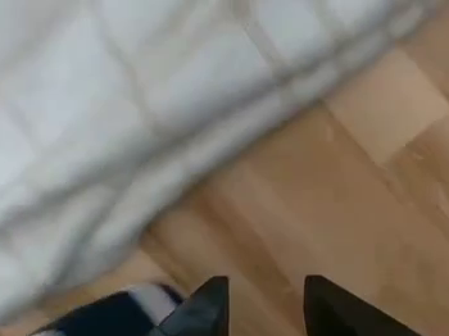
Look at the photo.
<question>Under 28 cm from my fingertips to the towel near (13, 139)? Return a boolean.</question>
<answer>True</answer>
